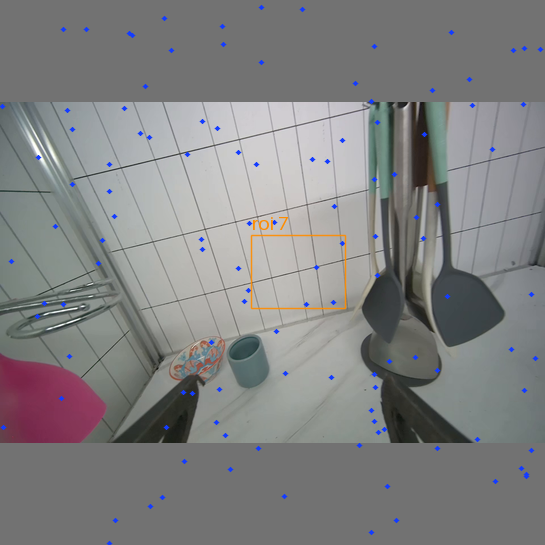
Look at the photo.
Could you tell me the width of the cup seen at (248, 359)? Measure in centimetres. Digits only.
7

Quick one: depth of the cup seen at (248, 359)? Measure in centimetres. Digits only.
36

